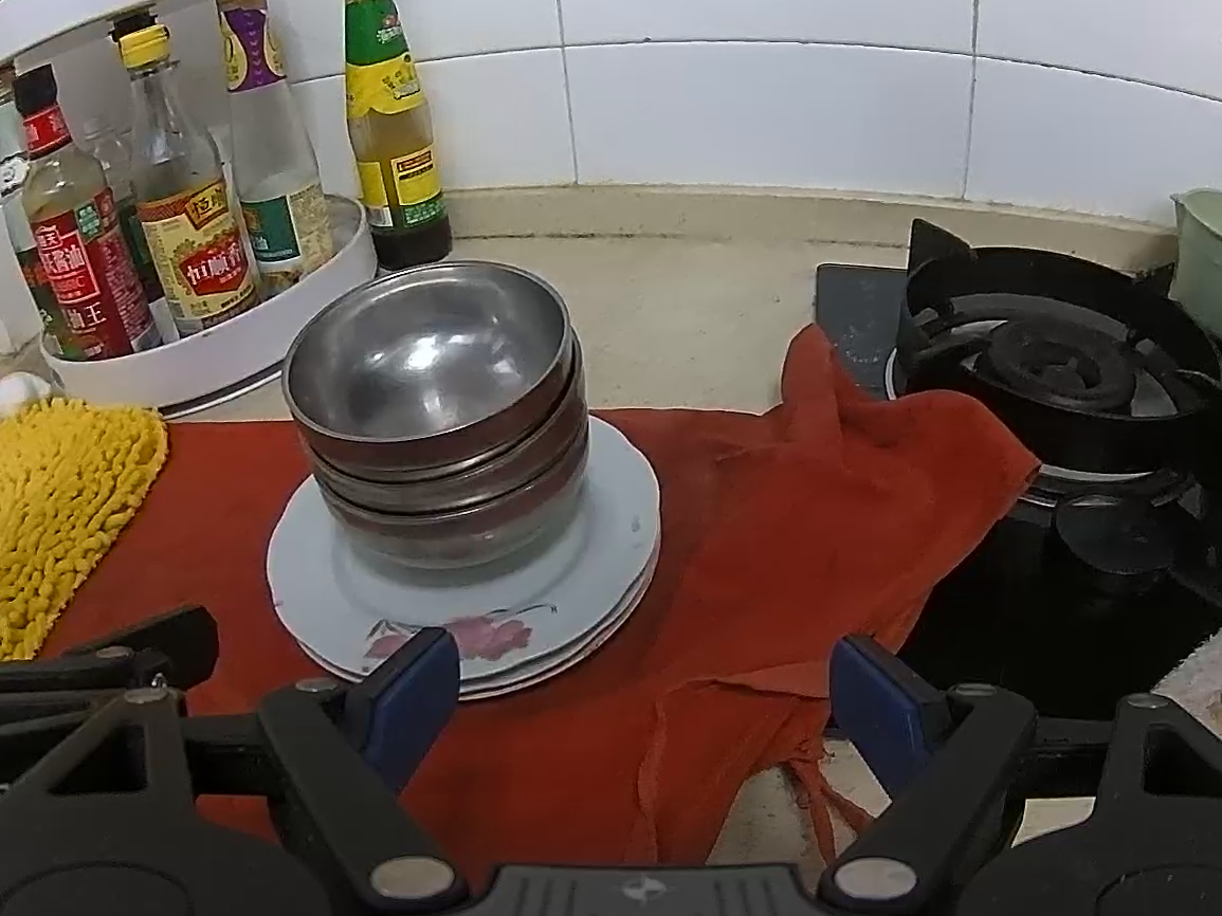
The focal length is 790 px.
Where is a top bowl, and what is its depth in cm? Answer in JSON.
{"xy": [437, 364], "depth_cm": 31.6}
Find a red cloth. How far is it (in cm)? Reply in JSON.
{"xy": [814, 521], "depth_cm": 33.6}
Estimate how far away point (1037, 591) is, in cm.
31.1
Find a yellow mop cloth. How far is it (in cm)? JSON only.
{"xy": [38, 497], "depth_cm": 40.4}
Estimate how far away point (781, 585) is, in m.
0.317
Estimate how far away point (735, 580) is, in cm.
32.1
